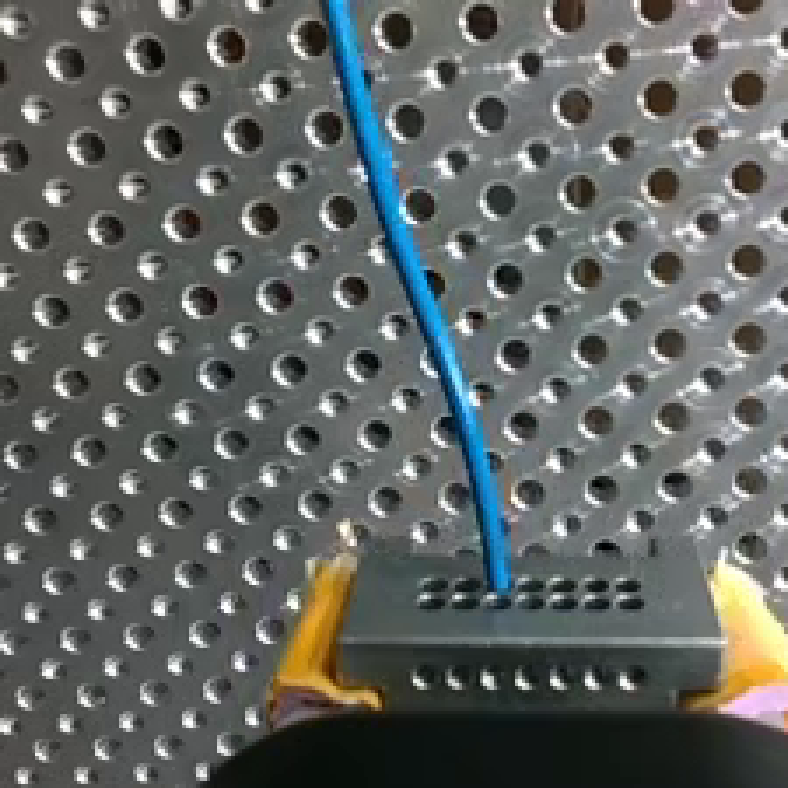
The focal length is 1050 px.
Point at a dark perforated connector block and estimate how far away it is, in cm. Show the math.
Position in the image: (600, 639)
Endpoints: (344, 628), (719, 623)
Apparent size = √((719 − 344)² + (628 − 623)²) = 375 px
Physical size ≈ 4.0 cm
Depth = focal length × physical size ÷ apparent size = 1050 × 4.0 ÷ 375 = 11.2 cm
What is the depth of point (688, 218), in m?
0.258
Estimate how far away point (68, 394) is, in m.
0.287
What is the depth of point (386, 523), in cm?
29.6
